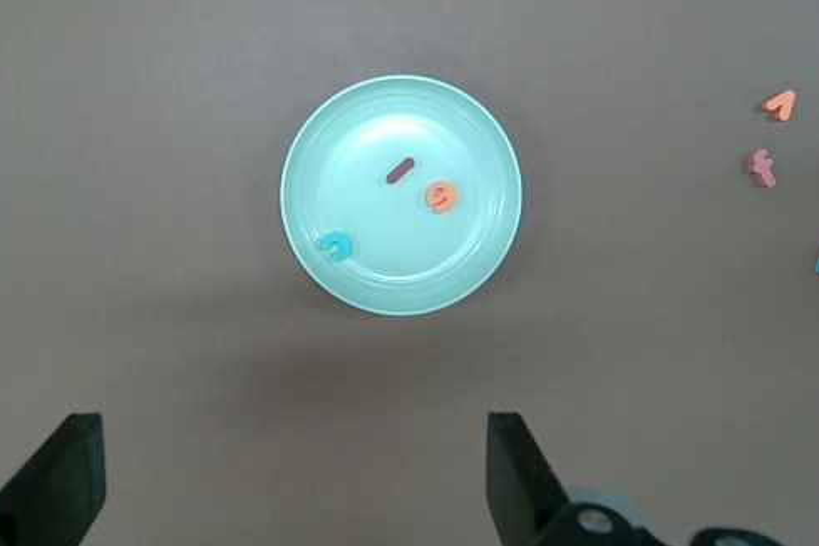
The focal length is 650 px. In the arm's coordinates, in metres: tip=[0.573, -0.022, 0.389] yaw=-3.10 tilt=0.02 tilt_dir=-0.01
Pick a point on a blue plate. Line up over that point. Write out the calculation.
Blue plate: at (372, 164)
Going straight down, the gripper lands at: (335, 215)
Gap right in the picture ≈ 0.032 m
Gap up in the picture ≈ 0.043 m
Picture right, in the arm's axes = (cos(yaw), sin(yaw)) = (cos(-3.10), sin(-3.10)) = (-0.999, -0.042)
Picture up, in the arm's axes = (-sin(yaw), cos(yaw)) = (0.042, -0.999)
Move = gap right × picture right + gap up × picture up = 0.032 × (-0.999, -0.042) + 0.043 × (0.042, -0.999) = (-0.030, -0.044) m
Target = tip + move = (0.573, -0.022) + (-0.030, -0.044) = (0.543, -0.066) m
Length of the move = √((-0.030)² + (-0.044)²) = 0.053 m
Lined up before the move (within 0.02 m)? 0.053 ≥ 0.02, so no
